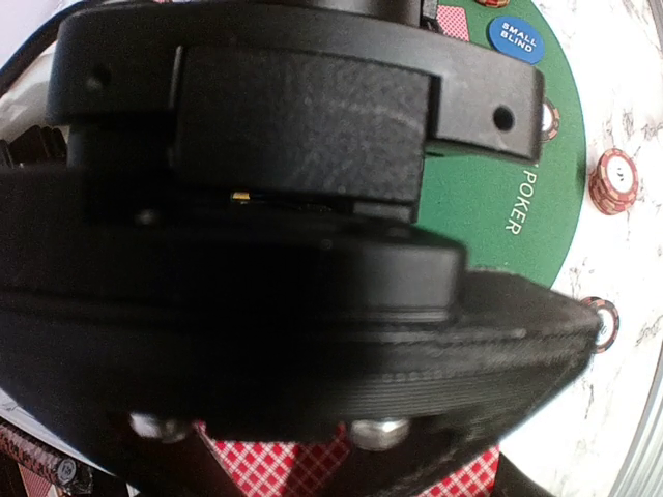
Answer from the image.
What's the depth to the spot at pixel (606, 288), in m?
0.212 m
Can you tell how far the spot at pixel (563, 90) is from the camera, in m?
0.215 m
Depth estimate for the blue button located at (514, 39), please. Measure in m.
0.216 m
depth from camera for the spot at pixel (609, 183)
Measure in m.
0.191 m
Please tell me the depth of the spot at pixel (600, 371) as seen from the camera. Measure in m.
0.210 m
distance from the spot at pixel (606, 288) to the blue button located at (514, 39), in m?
0.206 m
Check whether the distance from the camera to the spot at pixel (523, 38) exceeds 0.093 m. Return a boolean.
true
